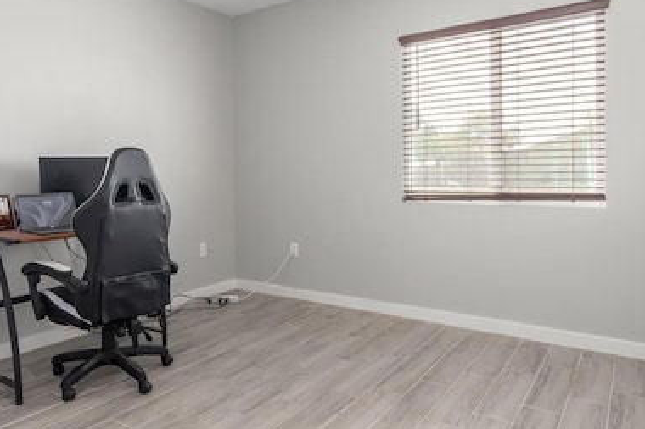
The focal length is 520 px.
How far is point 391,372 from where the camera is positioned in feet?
9.79

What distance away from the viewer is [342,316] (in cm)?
403

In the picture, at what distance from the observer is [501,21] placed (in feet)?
11.5

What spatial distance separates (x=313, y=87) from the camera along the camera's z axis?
4.29 metres

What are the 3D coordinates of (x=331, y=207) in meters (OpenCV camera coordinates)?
(0.06, -0.06, 4.30)

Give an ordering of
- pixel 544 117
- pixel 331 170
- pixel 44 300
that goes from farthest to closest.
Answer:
pixel 331 170 → pixel 544 117 → pixel 44 300

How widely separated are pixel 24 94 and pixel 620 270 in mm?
3688

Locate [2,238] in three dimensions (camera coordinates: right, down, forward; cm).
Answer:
(-156, 12, 235)

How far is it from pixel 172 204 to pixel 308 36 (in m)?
1.79

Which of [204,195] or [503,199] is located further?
[204,195]

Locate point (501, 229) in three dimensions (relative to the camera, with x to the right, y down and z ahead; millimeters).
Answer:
(1138, 86, 3643)

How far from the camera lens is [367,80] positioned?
13.3 feet

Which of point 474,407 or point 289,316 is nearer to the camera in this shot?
point 474,407

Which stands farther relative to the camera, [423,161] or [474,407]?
[423,161]

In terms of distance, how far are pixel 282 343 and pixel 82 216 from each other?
1570 millimetres

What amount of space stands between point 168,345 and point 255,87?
2.42 meters

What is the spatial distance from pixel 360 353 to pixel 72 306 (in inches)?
66.2

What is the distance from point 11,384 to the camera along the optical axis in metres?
2.43

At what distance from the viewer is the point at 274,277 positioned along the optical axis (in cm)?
463

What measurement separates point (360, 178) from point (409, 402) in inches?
75.9

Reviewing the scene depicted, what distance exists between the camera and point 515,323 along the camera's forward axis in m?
3.65

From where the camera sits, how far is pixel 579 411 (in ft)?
8.59

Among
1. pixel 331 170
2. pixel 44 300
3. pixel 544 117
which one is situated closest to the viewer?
pixel 44 300
